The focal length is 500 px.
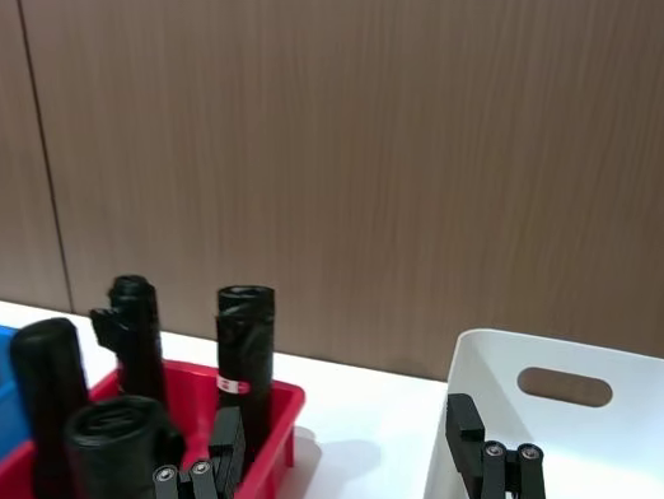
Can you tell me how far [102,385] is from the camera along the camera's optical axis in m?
0.430

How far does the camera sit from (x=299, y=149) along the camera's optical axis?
0.530 metres

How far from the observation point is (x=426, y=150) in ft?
1.605

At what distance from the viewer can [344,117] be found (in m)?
0.504

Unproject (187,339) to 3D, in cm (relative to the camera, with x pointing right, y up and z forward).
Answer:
(-18.8, -11.7, 65.1)

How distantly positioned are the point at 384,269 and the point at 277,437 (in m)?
0.232

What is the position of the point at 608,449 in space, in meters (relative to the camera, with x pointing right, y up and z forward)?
(0.248, -0.180, 0.441)

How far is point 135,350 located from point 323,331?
0.796ft

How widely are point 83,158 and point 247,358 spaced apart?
37.9 centimetres

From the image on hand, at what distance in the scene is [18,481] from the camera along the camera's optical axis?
346mm

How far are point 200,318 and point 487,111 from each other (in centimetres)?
42.3

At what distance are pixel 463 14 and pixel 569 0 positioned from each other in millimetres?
84

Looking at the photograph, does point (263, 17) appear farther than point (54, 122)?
No

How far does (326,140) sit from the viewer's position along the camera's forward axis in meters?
0.517

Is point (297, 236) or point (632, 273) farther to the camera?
point (297, 236)

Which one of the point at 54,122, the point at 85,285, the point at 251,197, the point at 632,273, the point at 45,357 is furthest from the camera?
the point at 85,285

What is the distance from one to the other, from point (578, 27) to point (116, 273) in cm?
58.3

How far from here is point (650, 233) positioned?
450mm

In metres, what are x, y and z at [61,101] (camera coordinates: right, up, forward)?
(-0.321, 0.176, 0.594)

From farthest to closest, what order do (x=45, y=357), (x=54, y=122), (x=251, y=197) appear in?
(x=54, y=122)
(x=251, y=197)
(x=45, y=357)

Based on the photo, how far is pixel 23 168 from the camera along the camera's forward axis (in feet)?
2.094

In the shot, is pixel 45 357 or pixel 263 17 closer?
pixel 45 357

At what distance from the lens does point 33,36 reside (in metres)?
0.576
